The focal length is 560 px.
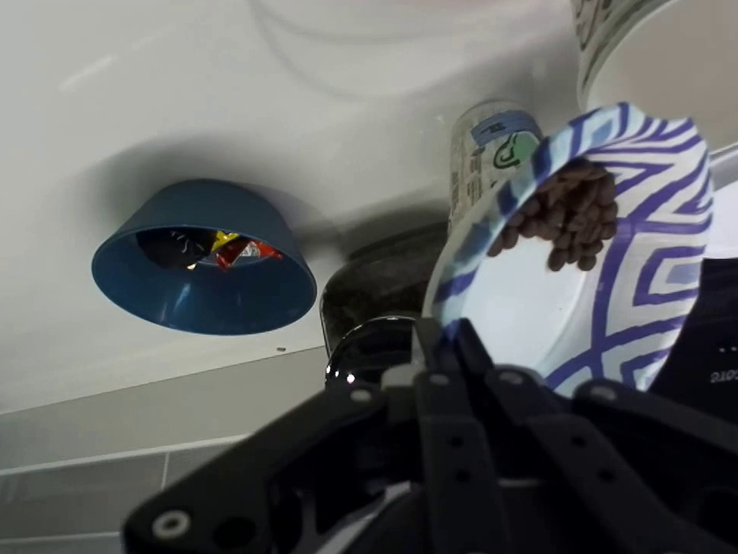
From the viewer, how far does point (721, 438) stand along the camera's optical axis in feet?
0.35

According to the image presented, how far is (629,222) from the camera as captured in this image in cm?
20.2

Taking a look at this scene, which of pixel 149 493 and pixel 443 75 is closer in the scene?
pixel 443 75

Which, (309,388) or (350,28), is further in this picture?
(309,388)

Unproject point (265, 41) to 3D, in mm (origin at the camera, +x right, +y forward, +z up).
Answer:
(-63, 340, 143)

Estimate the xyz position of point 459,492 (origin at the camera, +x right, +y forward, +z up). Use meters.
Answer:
(0.013, 0.085, -0.032)

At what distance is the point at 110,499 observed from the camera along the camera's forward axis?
2.448 feet

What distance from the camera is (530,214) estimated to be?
0.615 ft

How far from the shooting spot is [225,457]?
10.0 cm

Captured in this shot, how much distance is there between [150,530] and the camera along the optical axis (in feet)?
0.27

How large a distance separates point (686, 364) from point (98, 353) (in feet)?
2.24

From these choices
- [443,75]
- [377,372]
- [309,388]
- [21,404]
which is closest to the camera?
[443,75]

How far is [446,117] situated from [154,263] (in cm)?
27.6

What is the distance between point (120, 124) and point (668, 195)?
1.157ft

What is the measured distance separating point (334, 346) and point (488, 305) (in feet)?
0.93

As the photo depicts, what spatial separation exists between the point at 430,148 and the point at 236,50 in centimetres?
15.4

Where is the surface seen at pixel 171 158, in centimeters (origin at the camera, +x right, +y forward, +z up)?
(-15.1, 42.5, 9.1)

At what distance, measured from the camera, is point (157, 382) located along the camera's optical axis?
2.653 feet

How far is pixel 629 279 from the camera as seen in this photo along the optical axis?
211 millimetres

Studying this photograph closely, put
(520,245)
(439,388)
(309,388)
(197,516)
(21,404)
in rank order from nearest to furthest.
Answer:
1. (197,516)
2. (439,388)
3. (520,245)
4. (309,388)
5. (21,404)

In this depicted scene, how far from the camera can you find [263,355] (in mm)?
743

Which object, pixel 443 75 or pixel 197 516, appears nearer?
pixel 197 516

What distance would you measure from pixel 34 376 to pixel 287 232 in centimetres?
58.0
